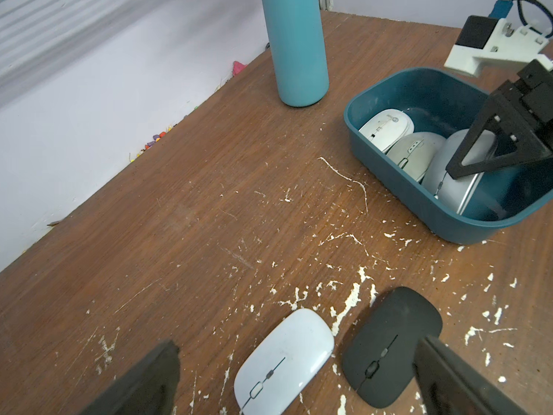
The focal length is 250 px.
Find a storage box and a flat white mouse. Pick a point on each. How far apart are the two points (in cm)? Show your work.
Storage box: at (433, 222), depth ≈ 28.2 cm
Flat white mouse: at (284, 366), depth ≈ 24.1 cm
Difference across the image ≈ 21.1 cm
Depth difference = 28.2 - 24.1 = 4.1 cm
Straight-line distance = sqrt(difference across the image^2 + depth difference^2) = sqrt(21.1^2 + 4.1^2) = 21.5 cm
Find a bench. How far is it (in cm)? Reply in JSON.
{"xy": [204, 207], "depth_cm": 39.4}
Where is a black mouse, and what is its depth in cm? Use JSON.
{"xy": [390, 341], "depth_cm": 23.5}
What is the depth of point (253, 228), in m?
0.356
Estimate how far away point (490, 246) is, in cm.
28.2
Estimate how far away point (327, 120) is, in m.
0.444
